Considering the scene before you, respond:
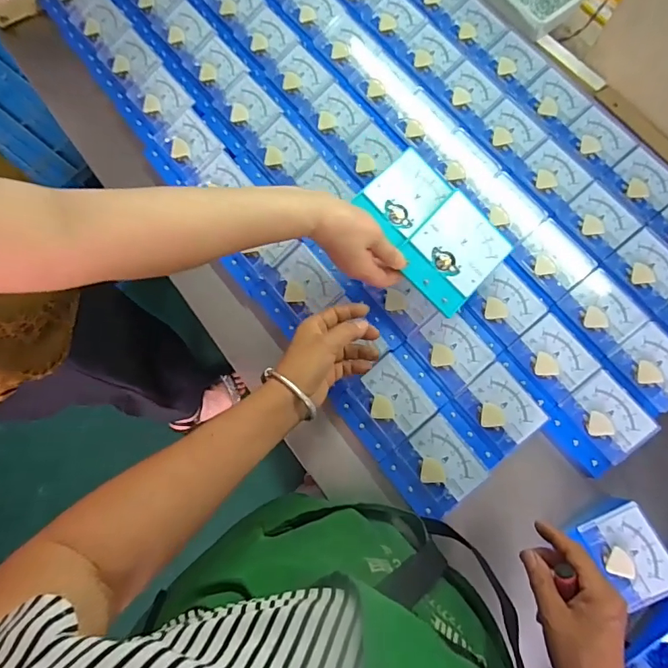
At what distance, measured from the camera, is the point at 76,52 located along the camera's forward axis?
2.344 feet

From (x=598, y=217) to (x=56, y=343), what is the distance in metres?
0.686

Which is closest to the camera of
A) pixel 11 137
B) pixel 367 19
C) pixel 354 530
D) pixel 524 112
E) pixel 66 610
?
pixel 66 610

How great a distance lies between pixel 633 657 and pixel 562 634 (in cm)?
21.6

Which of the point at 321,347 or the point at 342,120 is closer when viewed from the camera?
the point at 321,347

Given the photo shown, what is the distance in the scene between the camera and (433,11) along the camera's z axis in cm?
67.9

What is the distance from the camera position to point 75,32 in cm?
71.6

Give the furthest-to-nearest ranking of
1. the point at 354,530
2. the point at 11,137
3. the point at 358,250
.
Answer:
the point at 11,137, the point at 358,250, the point at 354,530

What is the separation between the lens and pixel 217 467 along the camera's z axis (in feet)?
1.239

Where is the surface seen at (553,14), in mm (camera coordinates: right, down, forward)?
(332, -483, 621)

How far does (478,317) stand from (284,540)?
0.340 meters

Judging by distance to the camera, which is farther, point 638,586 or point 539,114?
point 539,114

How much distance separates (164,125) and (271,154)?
0.161 meters

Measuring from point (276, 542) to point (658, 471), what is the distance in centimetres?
45.4

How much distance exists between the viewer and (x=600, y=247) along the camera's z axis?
0.574 metres

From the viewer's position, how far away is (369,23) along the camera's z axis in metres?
0.684

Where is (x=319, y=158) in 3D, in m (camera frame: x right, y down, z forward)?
(-0.018, -0.245, 0.616)

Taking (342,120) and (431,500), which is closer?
(431,500)

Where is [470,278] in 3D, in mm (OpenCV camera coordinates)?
(157, -64, 500)

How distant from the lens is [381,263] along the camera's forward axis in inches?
19.26

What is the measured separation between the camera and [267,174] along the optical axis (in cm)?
63.3

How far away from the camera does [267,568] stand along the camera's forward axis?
0.372 meters

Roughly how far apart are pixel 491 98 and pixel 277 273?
41.0 centimetres
